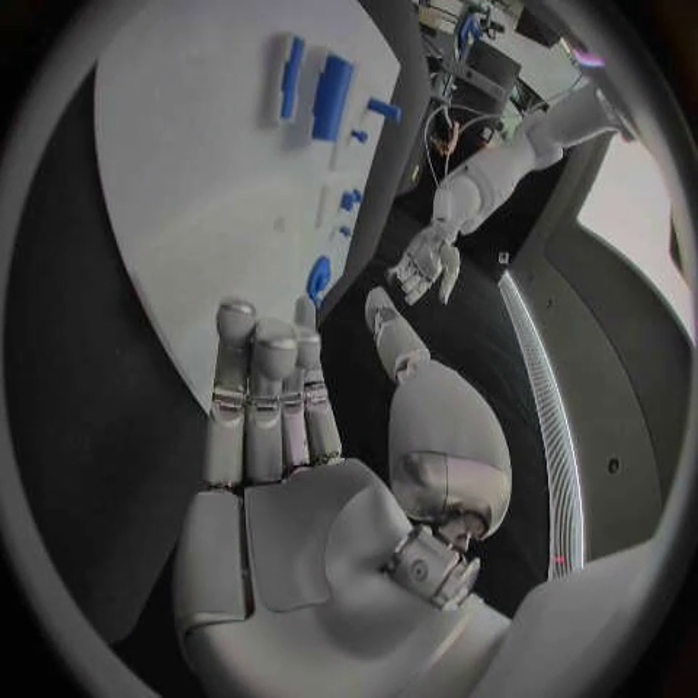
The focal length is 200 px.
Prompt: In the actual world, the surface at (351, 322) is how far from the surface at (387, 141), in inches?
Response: 30.0

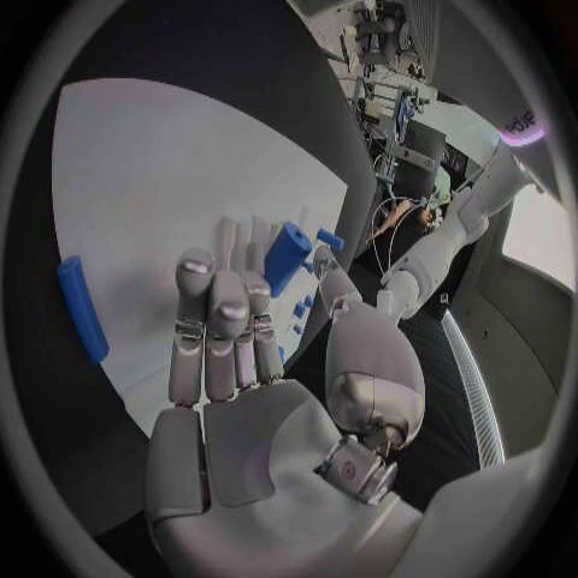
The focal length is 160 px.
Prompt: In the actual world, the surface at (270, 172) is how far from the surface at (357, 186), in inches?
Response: 12.5

